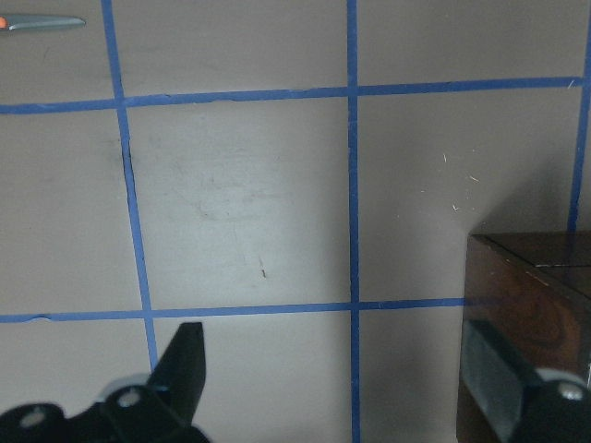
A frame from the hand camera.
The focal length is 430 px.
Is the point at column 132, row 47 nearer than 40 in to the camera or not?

yes

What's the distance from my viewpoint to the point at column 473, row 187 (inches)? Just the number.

16.6

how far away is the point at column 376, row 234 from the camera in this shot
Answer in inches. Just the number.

17.0

